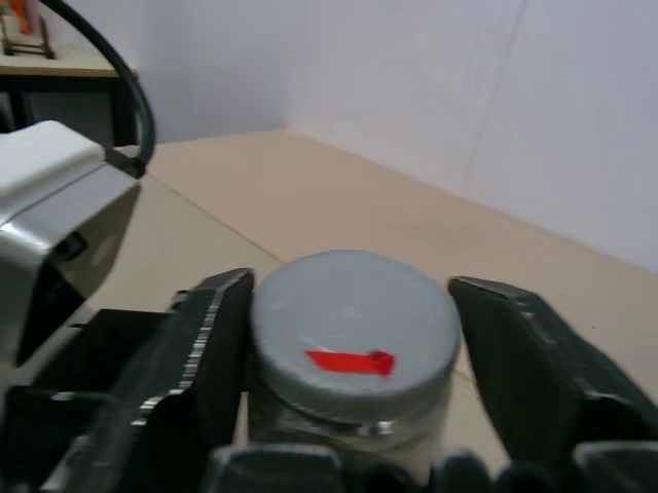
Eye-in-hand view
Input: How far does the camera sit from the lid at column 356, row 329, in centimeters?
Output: About 8.3 cm.
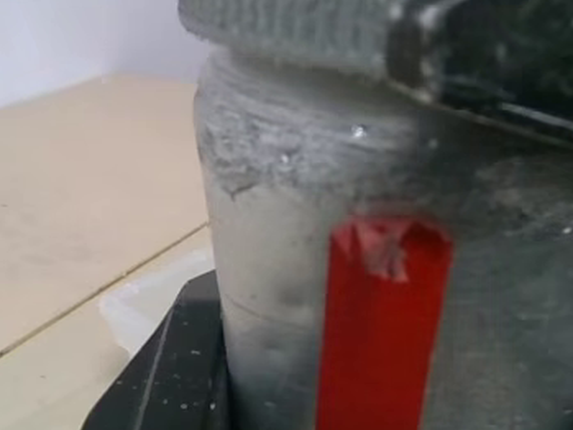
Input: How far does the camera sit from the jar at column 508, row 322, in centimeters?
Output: About 5.5 cm.
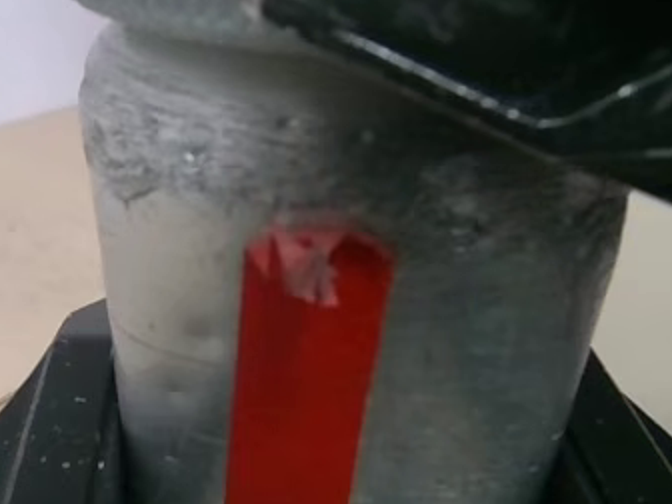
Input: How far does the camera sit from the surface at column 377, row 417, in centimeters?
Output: About 5.9 cm.
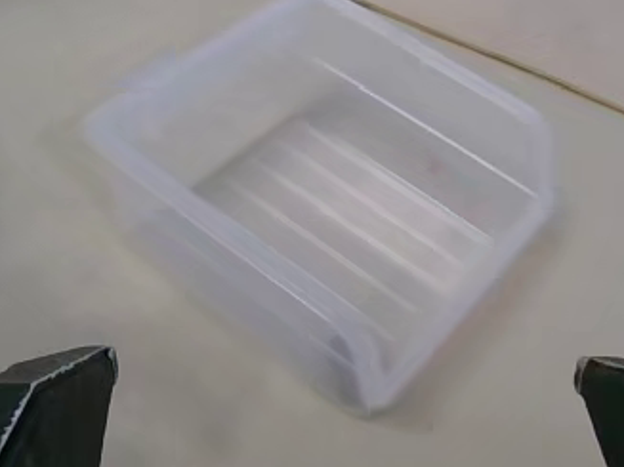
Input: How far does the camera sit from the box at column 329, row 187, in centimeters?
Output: About 25.5 cm.
